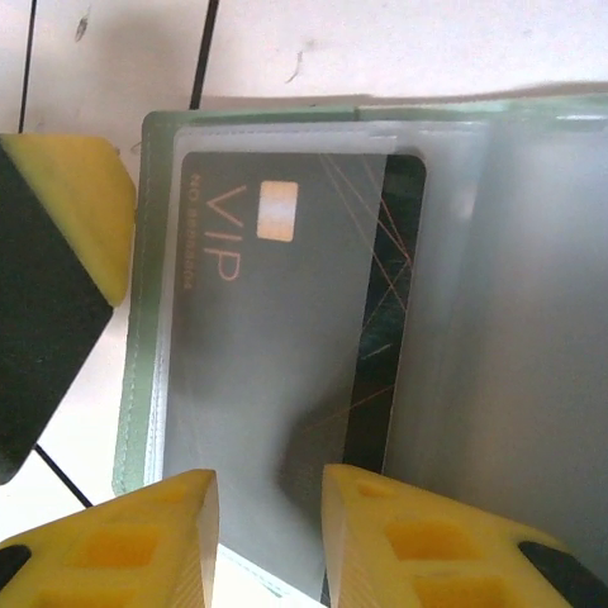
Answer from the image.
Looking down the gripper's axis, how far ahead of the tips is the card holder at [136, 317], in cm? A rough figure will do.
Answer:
5cm
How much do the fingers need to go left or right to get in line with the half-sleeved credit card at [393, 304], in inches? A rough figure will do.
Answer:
Right by 1in
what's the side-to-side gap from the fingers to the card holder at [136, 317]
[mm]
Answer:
Left by 35mm
